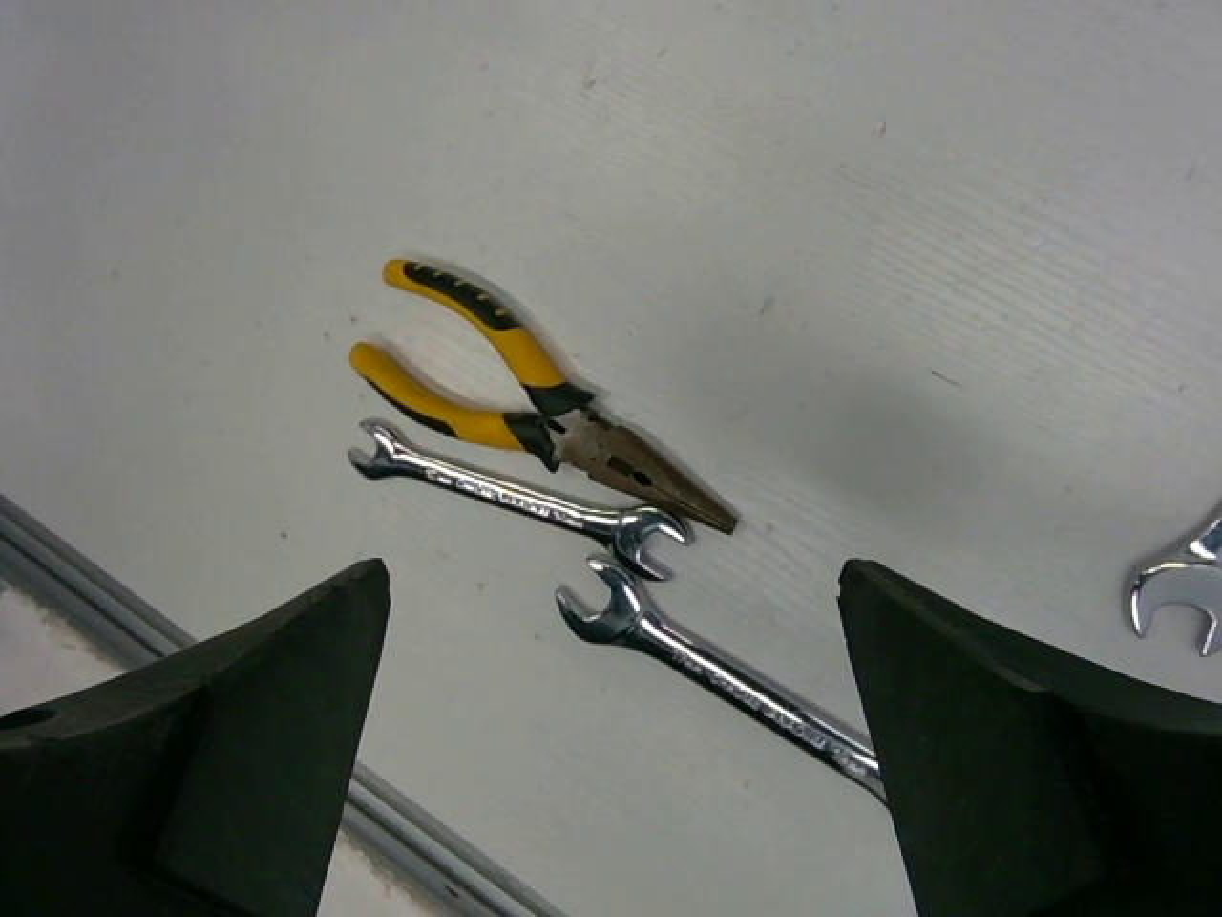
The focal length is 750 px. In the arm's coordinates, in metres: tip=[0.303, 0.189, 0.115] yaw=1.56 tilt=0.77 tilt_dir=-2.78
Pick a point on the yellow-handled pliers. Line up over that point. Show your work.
Yellow-handled pliers: at (566, 430)
Where the gripper would land: (732, 483)
Error right in the image ≈ -0.059 m
Error up in the image ≈ 0.018 m
Image right, in the arm's axes = (cos(yaw), sin(yaw)) = (cos(1.56), sin(1.56)) = (0.011, 1.000)
Image up, in the arm's axes = (-sin(yaw), cos(yaw)) = (-1.000, 0.011)
Move = error right × image right + error up × image up = -0.059 × (0.011, 1.000) + 0.018 × (-1.000, 0.011) = (-0.019, -0.059) m
Goal = tip + move = (0.303, 0.189) + (-0.019, -0.059) = (0.284, 0.130) m
Length of the move = √((-0.019)² + (-0.059)²) = 0.062 m
Lined up before the move (within 0.02 m)? 0.062 ≥ 0.02, so no
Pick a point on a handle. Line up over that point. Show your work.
Handle: at (524, 354)
Where the gripper would land: (732, 483)
Error right in the image ≈ -0.075 m
Error up in the image ≈ 0.046 m
Image right, in the arm's axes = (cos(yaw), sin(yaw)) = (cos(1.56), sin(1.56)) = (0.011, 1.000)
Image up, in the arm's axes = (-sin(yaw), cos(yaw)) = (-1.000, 0.011)
Move = error right × image right + error up × image up = -0.075 × (0.011, 1.000) + 0.046 × (-1.000, 0.011) = (-0.047, -0.074) m
Goal = tip + move = (0.303, 0.189) + (-0.047, -0.074) = (0.256, 0.115) m
Length of the move = √((-0.047)² + (-0.074)²) = 0.088 m
Lined up before the move (within 0.02 m)? 0.088 ≥ 0.02, so no
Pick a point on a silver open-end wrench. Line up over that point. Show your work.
Silver open-end wrench: at (1186, 577)
Where the gripper would land: (732, 483)
Error right in the image ≈ 0.141 m
Error up in the image ≈ -0.023 m
Image right, in the arm's axes = (cos(yaw), sin(yaw)) = (cos(1.56), sin(1.56)) = (0.011, 1.000)
Image up, in the arm's axes = (-sin(yaw), cos(yaw)) = (-1.000, 0.011)
Move = error right × image right + error up × image up = 0.141 × (0.011, 1.000) + (-0.023) × (-1.000, 0.011) = (0.025, 0.141) m
Goal = tip + move = (0.303, 0.189) + (0.025, 0.141) = (0.328, 0.330) m
Length of the move = √(0.025² + 0.141²) = 0.143 m
Lined up before the move (within 0.02 m)? 0.143 ≥ 0.02, so no
